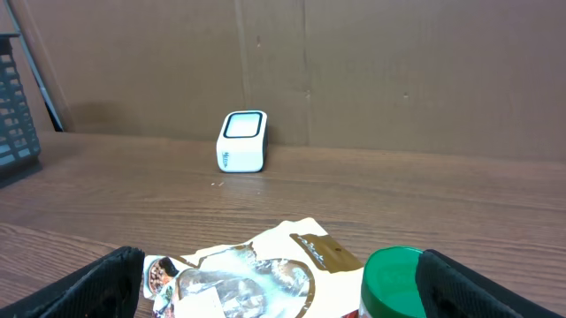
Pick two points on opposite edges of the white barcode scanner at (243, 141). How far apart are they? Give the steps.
True size ≈ 9.5 cm
Endpoints: (217, 141), (267, 141)
Apparent size = 267 - 217 = 50 px
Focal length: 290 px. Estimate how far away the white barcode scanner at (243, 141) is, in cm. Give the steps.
Distance from the camera = focal length * true size / apparent size = 290 * 9.5 / 50 = 55.1 cm
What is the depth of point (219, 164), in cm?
55.9
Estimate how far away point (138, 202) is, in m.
0.488
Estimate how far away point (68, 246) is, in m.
0.393
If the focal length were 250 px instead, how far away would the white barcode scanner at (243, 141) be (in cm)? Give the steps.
Distance from the camera = focal length * true size / apparent size = 250 * 9.5 / 50 = 47.5 cm
